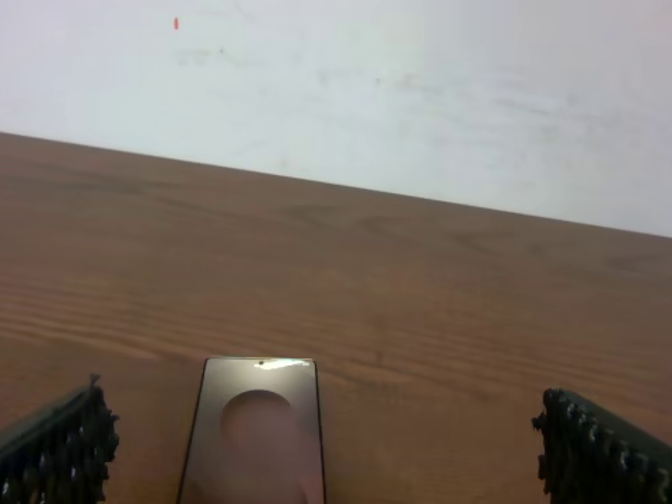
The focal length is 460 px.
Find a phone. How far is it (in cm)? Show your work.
Location: (255, 464)
Edges: (192, 430), (319, 430)
Size in the image = 319 - 192 = 127 px
Physical size ≈ 7.5 cm
Distance from the camera = focal length · physical size / size in the image = 460 · 7.5 / 127 = 27.2 cm
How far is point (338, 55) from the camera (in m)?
0.526
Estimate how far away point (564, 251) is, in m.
0.550
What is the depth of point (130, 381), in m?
0.290
